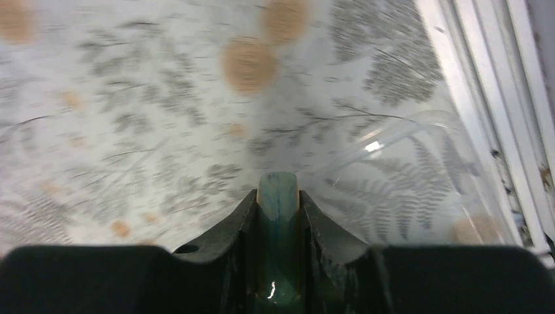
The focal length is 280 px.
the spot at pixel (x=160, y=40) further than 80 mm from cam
yes
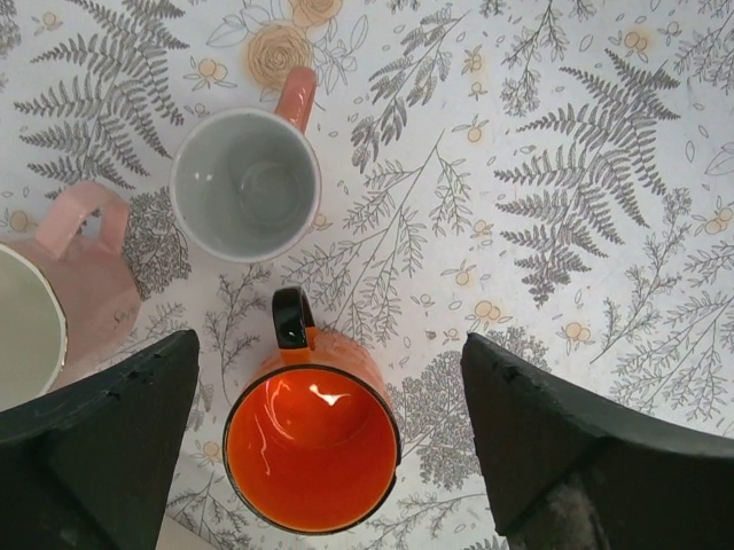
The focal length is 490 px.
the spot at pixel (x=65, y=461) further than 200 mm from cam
no
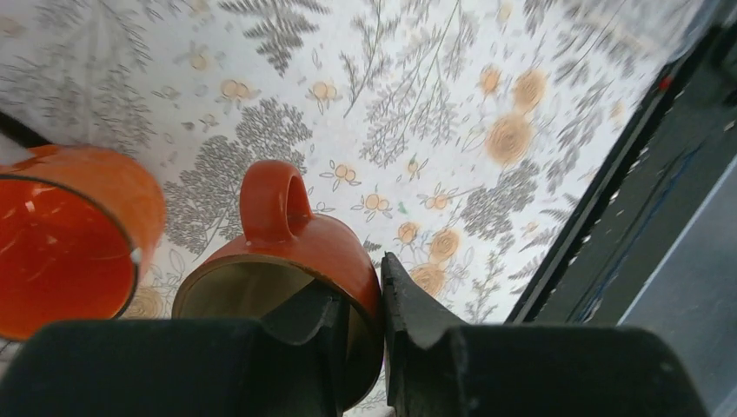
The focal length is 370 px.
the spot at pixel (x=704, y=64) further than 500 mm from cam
no
